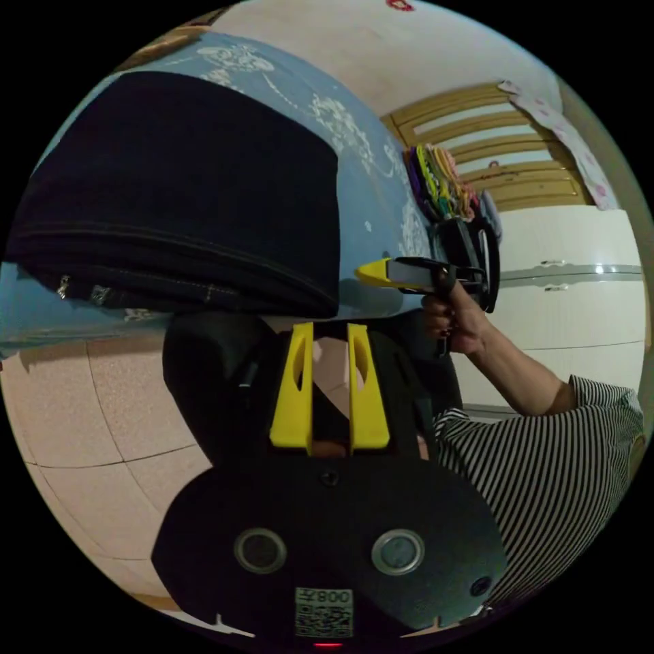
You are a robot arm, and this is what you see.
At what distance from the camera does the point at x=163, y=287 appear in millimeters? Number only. 84
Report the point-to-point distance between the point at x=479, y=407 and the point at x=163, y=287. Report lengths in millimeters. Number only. 1830
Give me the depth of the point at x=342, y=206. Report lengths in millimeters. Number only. 282
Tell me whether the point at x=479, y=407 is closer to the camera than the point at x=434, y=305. no
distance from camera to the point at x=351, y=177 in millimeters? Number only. 310
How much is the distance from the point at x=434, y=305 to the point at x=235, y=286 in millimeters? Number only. 215
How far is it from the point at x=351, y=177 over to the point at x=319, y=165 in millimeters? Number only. 144
